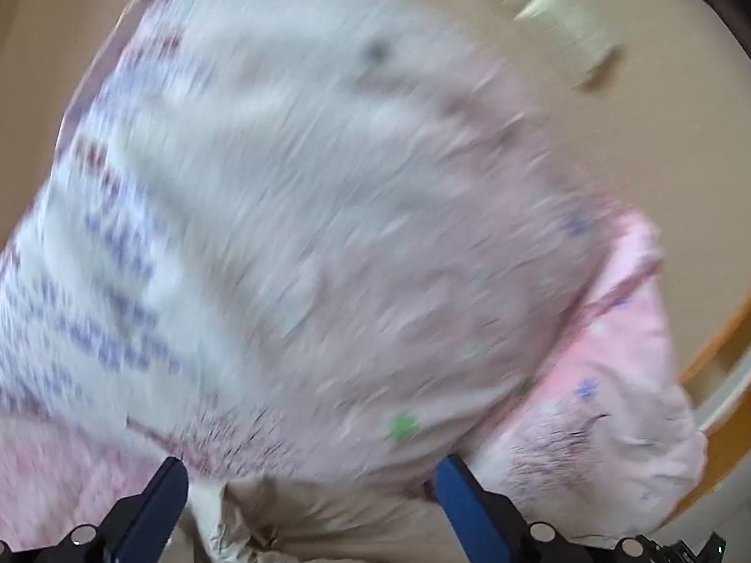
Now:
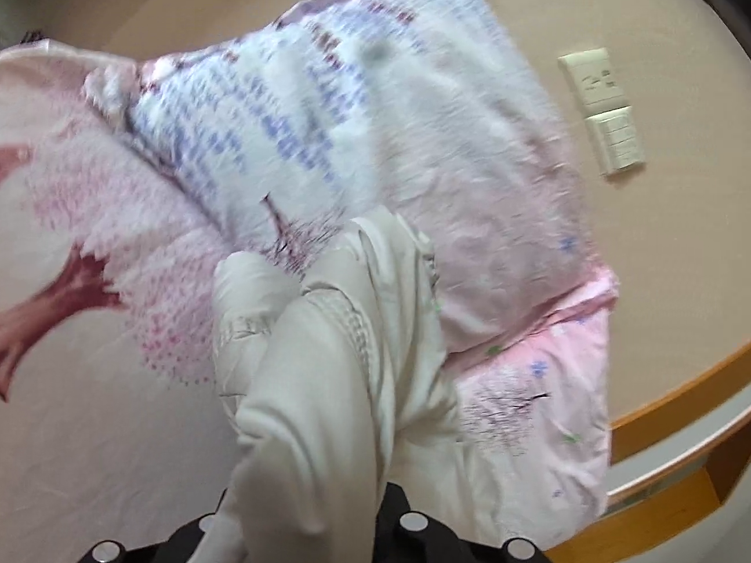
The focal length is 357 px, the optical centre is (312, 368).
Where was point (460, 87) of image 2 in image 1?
[291, 94]
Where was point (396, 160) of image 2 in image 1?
[247, 283]
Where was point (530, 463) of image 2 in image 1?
[605, 488]
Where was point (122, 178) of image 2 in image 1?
[6, 459]
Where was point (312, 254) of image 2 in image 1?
[214, 456]
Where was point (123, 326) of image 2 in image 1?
out of view
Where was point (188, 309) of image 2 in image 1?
out of view
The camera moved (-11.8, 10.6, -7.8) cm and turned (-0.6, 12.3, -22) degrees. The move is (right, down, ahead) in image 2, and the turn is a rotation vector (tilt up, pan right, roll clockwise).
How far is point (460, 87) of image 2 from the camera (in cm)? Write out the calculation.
In image 1: (291, 94)
Lens distortion: too large to triangulate
Estimated depth ≈ 22.0 cm
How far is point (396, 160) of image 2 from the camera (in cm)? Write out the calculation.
In image 1: (247, 283)
Lens distortion: too large to triangulate
Estimated depth ≈ 24.7 cm
